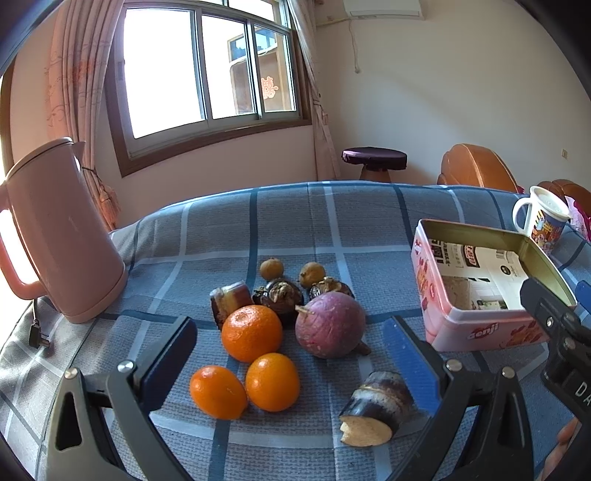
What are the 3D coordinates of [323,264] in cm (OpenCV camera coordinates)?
(4.0, 1.3, 25.9)

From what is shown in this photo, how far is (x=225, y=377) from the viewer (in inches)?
4.86

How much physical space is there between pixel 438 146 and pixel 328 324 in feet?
8.15

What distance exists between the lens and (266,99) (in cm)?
156.4

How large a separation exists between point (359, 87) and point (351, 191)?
7.590 ft

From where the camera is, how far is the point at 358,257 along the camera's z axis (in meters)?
0.26

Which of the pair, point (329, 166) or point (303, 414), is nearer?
point (303, 414)

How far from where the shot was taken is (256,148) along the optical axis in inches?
58.05

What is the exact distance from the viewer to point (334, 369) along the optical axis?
0.15 metres

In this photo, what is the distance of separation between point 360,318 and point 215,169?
1299 millimetres

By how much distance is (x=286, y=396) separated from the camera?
118 millimetres

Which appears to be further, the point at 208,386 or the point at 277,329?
the point at 277,329

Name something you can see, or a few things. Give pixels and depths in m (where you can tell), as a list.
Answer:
- purple round root [330,325]: 0.135 m
- pink electric kettle [62,236]

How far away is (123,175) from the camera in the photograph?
0.76 metres

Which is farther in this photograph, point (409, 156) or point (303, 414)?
point (409, 156)

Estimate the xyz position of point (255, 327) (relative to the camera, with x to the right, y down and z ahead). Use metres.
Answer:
(-0.024, 0.052, 0.153)

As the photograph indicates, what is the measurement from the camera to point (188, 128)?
1.04 m

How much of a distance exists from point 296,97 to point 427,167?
151.5cm
